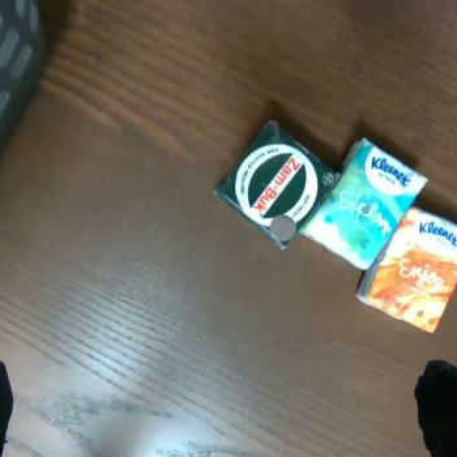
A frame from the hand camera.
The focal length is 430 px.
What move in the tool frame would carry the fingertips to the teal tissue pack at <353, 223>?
Move 0.095 meters to the right, 0.044 meters down and 0.185 meters forward.

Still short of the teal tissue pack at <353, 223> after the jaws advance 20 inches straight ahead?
nope

